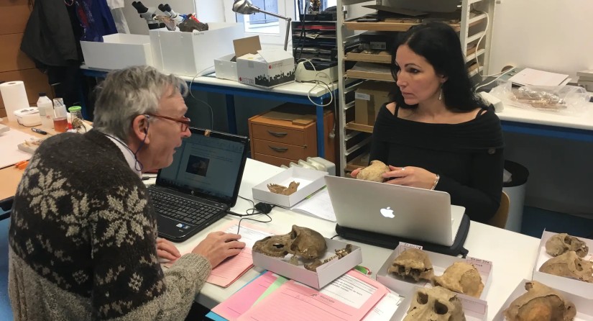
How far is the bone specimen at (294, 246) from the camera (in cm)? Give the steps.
Edge pixels: (256, 241), (324, 254)
Real size ≈ 18.3 cm
Size in the image = √((324 − 256)² + (254 − 241)²) = 69 px
Focal length ≈ 480 px
Depth = focal length × real size / size in the image = 480 × 18.3 / 69 = 127.3 cm
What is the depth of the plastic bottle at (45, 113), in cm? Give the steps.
Edge pixels: (43, 93), (47, 128)
Real size ≈ 18.8 cm
Size in the image = √((47 − 43)² + (128 − 93)²) = 35 px
Depth = focal length × real size / size in the image = 480 × 18.8 / 35 = 257.8 cm
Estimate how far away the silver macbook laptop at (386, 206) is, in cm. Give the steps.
Edge pixels: (326, 188), (464, 213)
Real size ≈ 36.7 cm
Size in the image = √((464 − 326)² + (213 − 188)²) = 140 px
Depth = focal length × real size / size in the image = 480 × 36.7 / 140 = 125.8 cm
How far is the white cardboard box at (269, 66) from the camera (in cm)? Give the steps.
Edge pixels: (236, 68), (295, 68)
Real size ≈ 36.4 cm
Size in the image = 295 − 236 = 59 px
Depth = focal length × real size / size in the image = 480 × 36.4 / 59 = 296.1 cm
